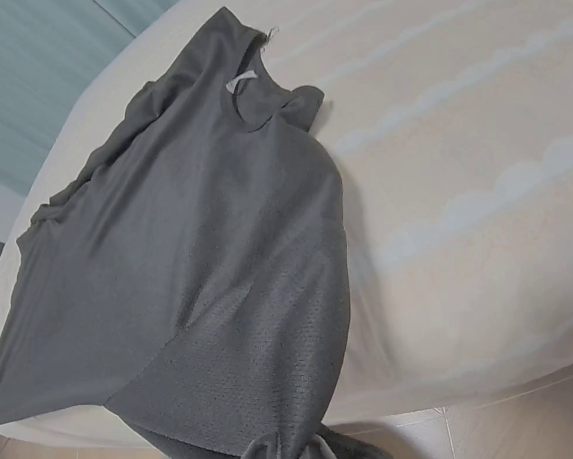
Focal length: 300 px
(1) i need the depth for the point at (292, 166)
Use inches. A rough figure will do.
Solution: About 6 inches.
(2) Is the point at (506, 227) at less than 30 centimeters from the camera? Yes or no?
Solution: Yes.
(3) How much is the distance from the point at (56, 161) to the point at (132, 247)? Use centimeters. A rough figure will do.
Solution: I'd say 77 centimeters.
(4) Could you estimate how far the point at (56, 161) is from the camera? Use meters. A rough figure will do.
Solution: Approximately 0.75 meters.
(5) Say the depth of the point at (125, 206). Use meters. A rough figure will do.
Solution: Depth: 0.29 meters.
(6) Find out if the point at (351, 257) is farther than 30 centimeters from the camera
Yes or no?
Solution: No.
